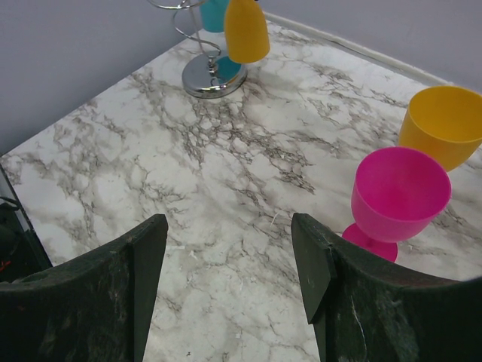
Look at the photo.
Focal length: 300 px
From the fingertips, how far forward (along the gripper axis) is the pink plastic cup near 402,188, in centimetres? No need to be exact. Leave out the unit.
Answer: 12
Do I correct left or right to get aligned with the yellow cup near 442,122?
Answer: right
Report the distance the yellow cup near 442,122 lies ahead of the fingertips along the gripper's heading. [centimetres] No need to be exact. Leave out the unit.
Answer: 19
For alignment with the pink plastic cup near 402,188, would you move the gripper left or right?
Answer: right
